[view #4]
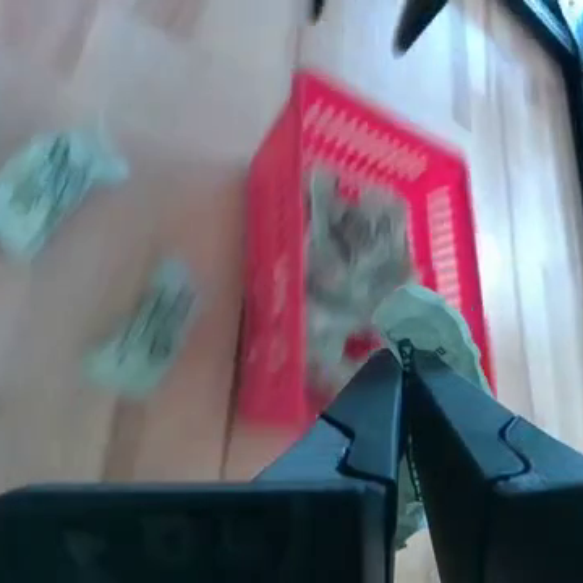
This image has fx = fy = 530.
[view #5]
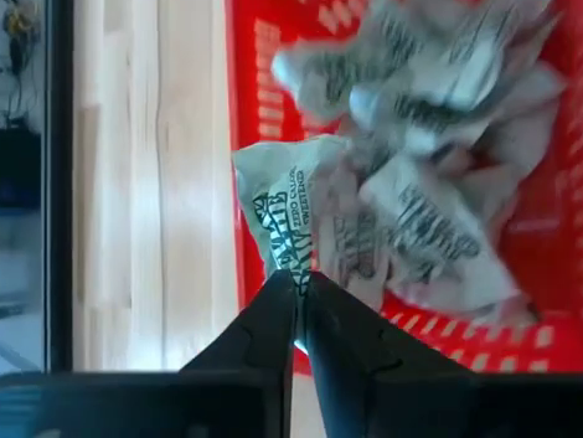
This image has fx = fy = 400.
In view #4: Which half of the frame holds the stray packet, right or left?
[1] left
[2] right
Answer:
1
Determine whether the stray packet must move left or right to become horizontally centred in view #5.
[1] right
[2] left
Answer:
2
